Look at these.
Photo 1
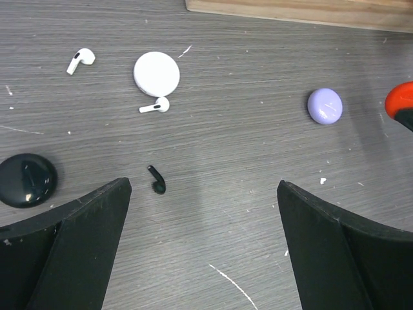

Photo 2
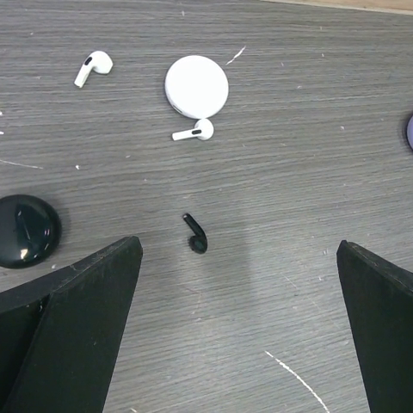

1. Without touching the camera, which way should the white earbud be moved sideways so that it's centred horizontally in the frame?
right
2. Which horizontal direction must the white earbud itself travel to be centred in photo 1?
right
